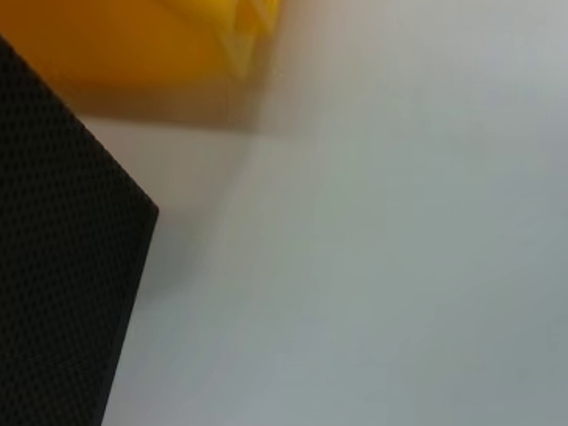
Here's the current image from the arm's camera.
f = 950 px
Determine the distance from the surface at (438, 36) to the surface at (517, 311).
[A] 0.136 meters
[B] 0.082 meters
B
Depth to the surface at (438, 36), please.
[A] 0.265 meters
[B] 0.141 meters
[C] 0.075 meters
A
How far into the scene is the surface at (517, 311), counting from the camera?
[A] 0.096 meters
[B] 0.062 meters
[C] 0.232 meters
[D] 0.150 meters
C
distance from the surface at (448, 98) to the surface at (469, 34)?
0.020 meters
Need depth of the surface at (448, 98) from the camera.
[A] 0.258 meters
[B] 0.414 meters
A
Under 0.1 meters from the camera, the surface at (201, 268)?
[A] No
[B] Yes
A
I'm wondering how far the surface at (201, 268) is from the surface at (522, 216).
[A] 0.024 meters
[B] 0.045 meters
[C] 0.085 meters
C
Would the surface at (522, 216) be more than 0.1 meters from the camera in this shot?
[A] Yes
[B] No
A
